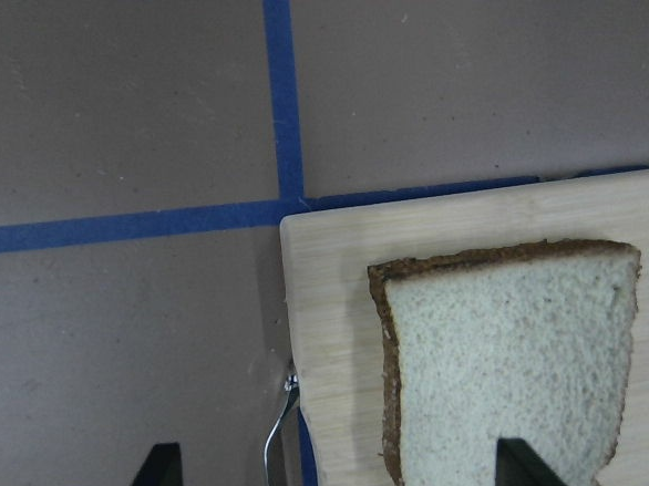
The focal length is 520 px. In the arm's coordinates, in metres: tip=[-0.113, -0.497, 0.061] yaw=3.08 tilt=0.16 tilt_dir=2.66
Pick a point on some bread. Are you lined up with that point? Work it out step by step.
Bread: pixel (507, 340)
Where the gripper would land: (305, 381)
Gap right in the image: about 0.078 m
Gap up in the image: about 0.019 m
Image right, in the arm's axes = (cos(yaw), sin(yaw)) = (cos(3.08), sin(3.08)) = (-0.998, 0.062)
Image up, in the arm's axes = (-sin(yaw), cos(yaw)) = (-0.062, -0.998)
Move = gap right * image right + gap up * image up = 0.078 * (-0.998, 0.062) + 0.019 * (-0.062, -0.998) = (-0.079, -0.014) m
Goal = tip + move = (-0.113, -0.497) + (-0.079, -0.014) = (-0.192, -0.511) m
Length of the move = sqrt((-0.079)^2 + (-0.014)^2) = 0.080 m
Lined up (within 0.02 m)? 0.080 >= 0.02, so no
